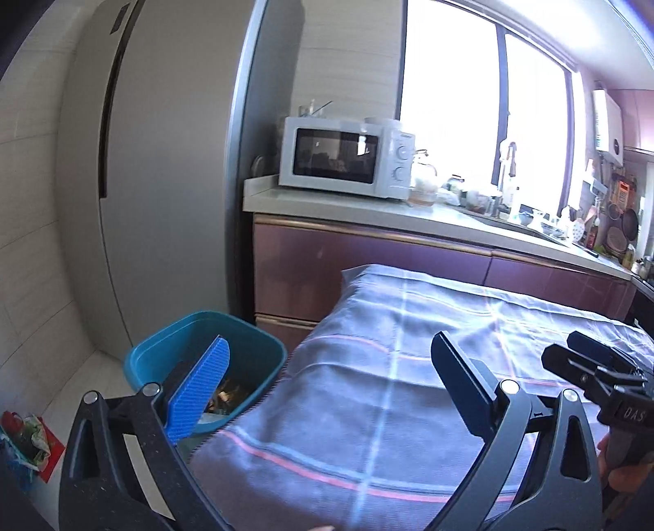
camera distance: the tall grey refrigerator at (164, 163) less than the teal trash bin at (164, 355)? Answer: No
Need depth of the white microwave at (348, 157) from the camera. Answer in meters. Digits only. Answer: 0.785
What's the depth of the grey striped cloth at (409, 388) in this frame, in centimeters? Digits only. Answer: 21.7
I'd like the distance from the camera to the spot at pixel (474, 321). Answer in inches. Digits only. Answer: 13.4
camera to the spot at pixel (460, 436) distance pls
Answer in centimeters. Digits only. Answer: 16.5
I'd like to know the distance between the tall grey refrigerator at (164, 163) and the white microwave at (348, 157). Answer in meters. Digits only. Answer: 0.570
